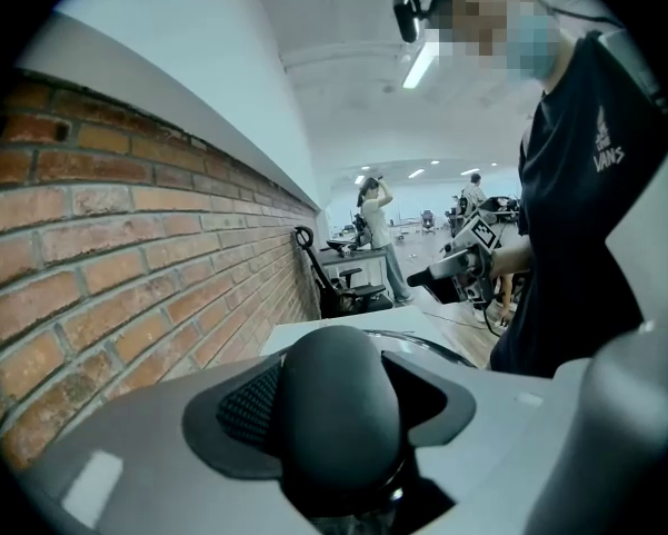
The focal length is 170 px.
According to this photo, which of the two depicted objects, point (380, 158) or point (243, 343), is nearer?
point (243, 343)

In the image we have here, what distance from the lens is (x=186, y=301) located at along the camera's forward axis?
285mm

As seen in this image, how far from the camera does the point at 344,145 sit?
260.7 cm

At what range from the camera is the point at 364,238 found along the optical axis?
77.57 inches

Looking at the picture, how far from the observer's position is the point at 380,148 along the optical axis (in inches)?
102.73

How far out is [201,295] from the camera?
335mm

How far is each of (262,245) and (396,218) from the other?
434.3 cm

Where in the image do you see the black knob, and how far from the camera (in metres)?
(337, 412), 0.065 metres

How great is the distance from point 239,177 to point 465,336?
2206mm

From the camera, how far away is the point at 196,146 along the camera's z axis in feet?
1.093

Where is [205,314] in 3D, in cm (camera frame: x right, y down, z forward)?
(-30.8, 11.0, 33.3)

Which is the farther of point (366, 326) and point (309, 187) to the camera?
point (309, 187)

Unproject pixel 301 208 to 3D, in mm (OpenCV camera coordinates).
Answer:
(-352, -650, 1772)

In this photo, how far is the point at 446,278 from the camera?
318mm

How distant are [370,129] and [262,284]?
315.8cm

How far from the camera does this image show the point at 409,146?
2530 mm

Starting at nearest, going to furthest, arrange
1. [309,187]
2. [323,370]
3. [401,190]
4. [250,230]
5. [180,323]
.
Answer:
[323,370] < [180,323] < [250,230] < [309,187] < [401,190]

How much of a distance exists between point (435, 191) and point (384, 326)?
4731 millimetres
